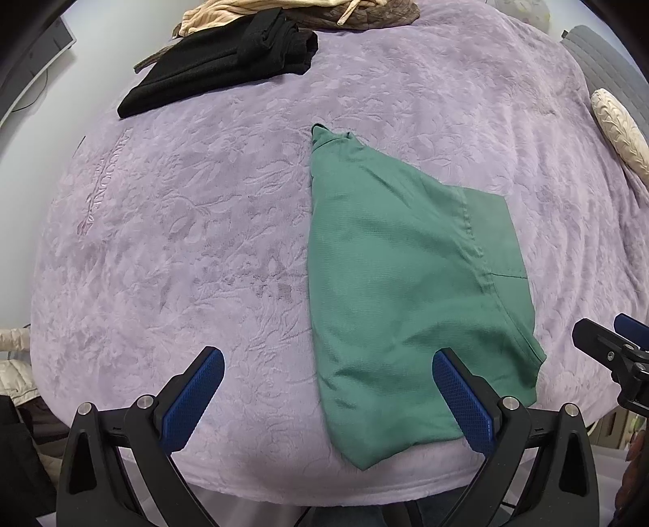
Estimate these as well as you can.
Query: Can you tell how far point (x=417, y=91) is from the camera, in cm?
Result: 36.0
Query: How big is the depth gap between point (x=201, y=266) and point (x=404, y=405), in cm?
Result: 6.7
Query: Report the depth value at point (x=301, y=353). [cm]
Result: 24.2
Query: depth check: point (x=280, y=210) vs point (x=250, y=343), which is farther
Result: point (x=280, y=210)
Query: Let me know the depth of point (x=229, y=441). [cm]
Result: 21.2
